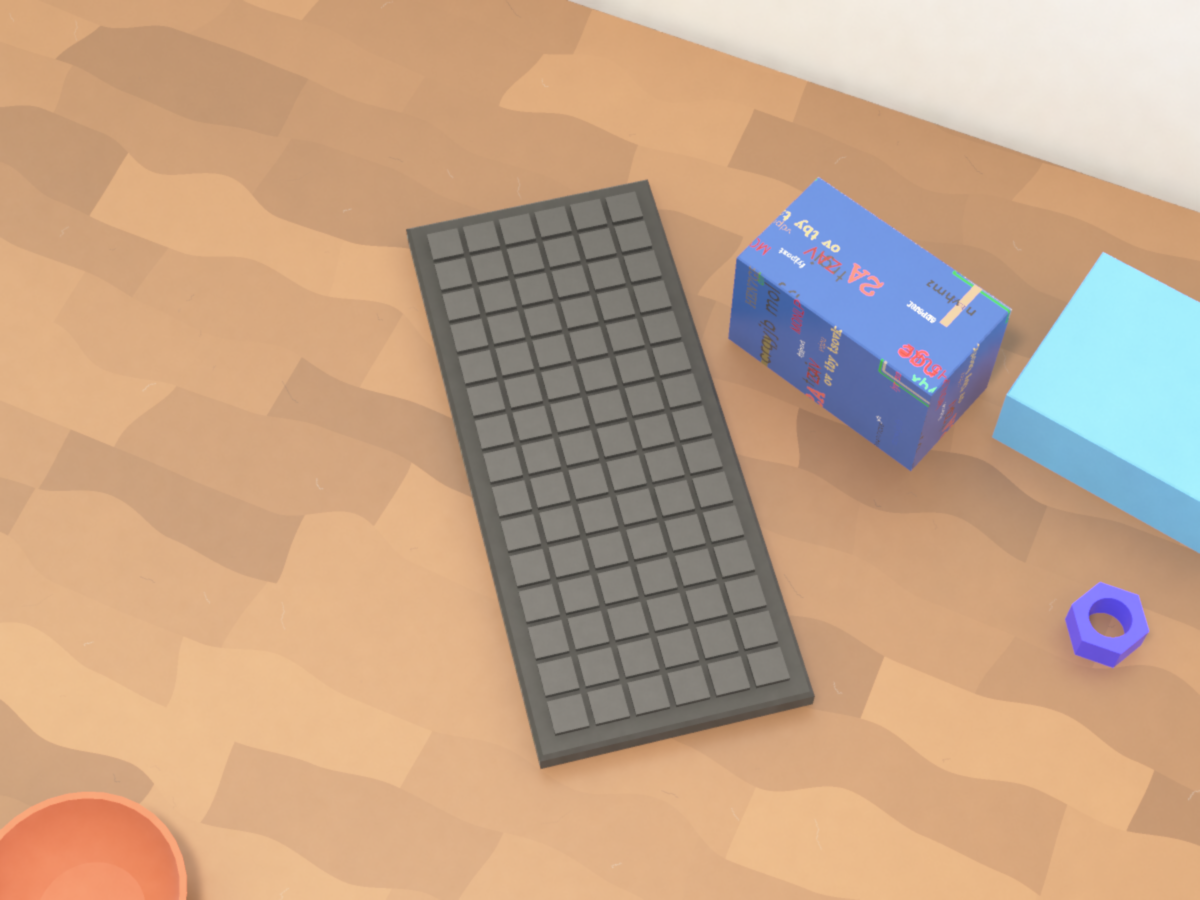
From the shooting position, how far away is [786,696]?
96.1 cm

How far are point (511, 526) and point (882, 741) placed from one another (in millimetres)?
201

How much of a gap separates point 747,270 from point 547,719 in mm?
235

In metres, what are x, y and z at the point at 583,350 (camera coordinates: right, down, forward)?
(-0.008, -0.050, 1.047)

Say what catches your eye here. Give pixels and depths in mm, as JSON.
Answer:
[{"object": "keyboard", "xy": [603, 476], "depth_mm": 1012}]

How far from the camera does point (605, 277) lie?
3.502 feet

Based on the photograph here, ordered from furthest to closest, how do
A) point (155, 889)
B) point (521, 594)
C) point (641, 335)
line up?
1. point (641, 335)
2. point (521, 594)
3. point (155, 889)

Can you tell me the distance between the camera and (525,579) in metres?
0.99

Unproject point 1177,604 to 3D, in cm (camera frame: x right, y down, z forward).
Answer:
(27.5, 7.4, 99.8)

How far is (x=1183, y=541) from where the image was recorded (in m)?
1.01

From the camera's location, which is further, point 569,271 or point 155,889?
point 569,271

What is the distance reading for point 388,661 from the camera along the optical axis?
3.229 ft

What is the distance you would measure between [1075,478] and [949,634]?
105mm

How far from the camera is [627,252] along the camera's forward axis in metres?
1.08

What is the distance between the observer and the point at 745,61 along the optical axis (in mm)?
1156

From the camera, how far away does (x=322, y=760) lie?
3.151 feet

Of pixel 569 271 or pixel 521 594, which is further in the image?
pixel 569 271

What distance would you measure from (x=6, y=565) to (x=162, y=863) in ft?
0.59
